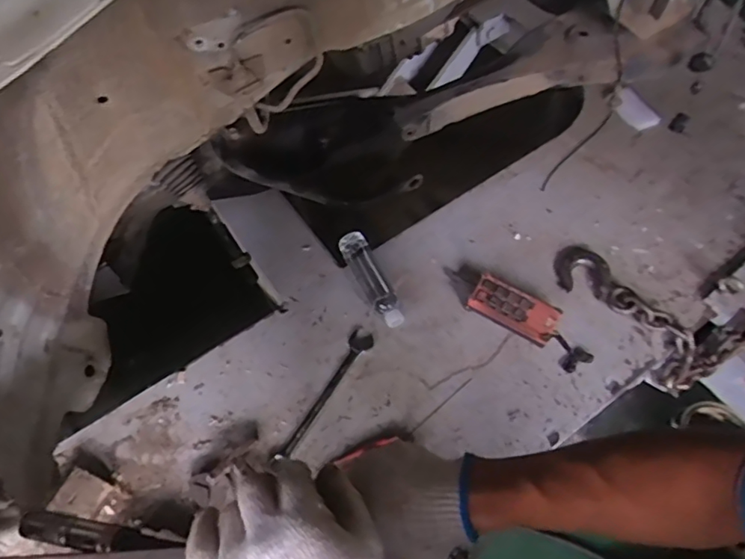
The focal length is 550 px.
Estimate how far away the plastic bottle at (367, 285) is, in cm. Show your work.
Edge pixels: (346, 233), (396, 327)
Real span parallel to the image plane: about 21.1 cm
Span in pixels = sqrt((396 - 346)^2 + (327 - 233)^2) = 106 px
Depth = focal length * real span / span in pixels = 550 * 21.1 / 106 = 109.5 cm
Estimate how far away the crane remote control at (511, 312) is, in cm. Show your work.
Edge pixels: (446, 267), (592, 360)
Real span parallel to the image plane: about 32.6 cm
Span in pixels = sqrt((592 - 446)^2 + (360 - 267)^2) = 173 px
Depth = focal length * real span / span in pixels = 550 * 32.6 / 173 = 103.6 cm
